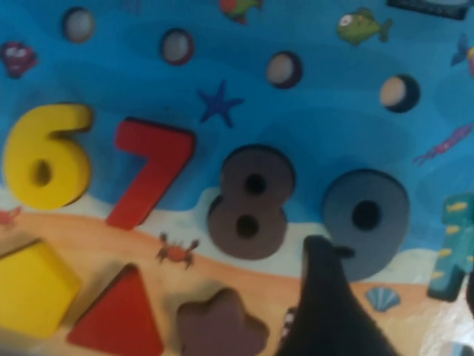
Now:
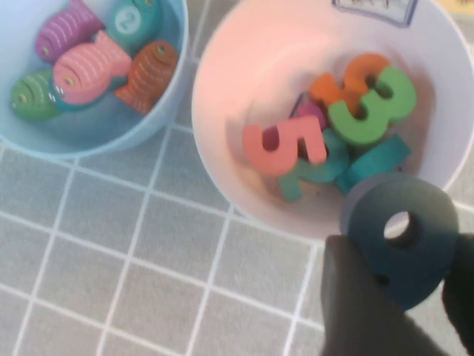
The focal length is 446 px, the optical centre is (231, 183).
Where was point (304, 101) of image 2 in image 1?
out of view
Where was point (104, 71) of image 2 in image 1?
out of view
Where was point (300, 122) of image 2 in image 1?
out of view
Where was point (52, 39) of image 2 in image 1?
out of view
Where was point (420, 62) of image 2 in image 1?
out of view
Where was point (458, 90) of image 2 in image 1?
out of view
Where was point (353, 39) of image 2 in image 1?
out of view
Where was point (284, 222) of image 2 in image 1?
out of view
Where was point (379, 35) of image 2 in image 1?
out of view
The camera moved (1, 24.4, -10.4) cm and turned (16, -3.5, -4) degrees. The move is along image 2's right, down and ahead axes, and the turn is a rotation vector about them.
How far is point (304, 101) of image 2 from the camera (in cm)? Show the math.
Match in image 1: out of view, so can't triangulate
Depth ~ 23.6 cm
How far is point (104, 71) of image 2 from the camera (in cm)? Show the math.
Match in image 1: out of view, so can't triangulate
Depth ~ 22.9 cm
